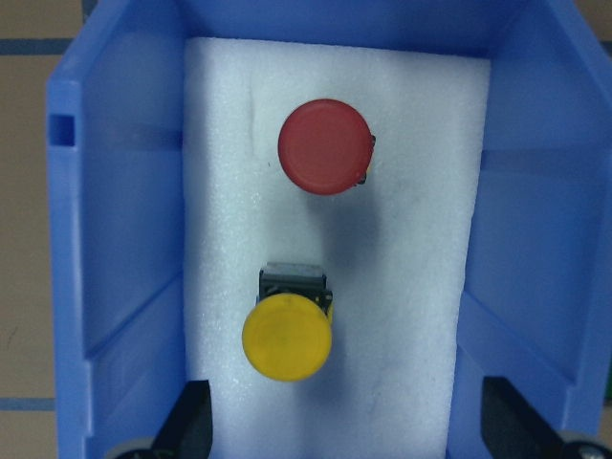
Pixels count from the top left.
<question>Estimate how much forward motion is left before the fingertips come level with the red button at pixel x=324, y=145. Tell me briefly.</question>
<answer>Looks like 2.3 centimetres.</answer>
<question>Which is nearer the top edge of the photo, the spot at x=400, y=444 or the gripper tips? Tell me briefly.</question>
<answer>The gripper tips are closer to the top edge than the spot at x=400, y=444.</answer>
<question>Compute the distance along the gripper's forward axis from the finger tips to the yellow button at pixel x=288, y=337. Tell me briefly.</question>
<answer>3.6 centimetres along the approach axis.</answer>
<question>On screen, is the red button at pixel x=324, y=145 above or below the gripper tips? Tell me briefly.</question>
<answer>In the image, the red button at pixel x=324, y=145 is above the gripper tips.</answer>
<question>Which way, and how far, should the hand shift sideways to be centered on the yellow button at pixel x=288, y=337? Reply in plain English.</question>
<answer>2.1 centimetres left to line up with the yellow button at pixel x=288, y=337.</answer>
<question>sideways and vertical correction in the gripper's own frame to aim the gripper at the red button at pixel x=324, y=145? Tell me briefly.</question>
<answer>Go 0.6 centimetres left and 8.9 centimetres up.</answer>
